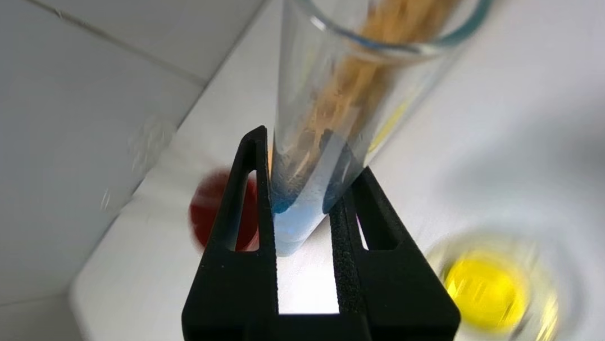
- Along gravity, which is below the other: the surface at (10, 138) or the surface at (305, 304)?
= surface at (305, 304)
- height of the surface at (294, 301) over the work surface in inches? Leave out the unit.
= 0.0
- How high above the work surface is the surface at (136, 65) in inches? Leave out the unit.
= 4.0
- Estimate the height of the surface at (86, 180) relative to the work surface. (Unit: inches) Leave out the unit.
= 3.1
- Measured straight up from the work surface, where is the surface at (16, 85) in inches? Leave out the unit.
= 7.8
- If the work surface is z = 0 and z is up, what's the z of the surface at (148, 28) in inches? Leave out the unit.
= 4.5
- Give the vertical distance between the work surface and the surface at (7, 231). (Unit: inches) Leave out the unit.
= 5.3
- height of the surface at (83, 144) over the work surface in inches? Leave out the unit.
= 4.2
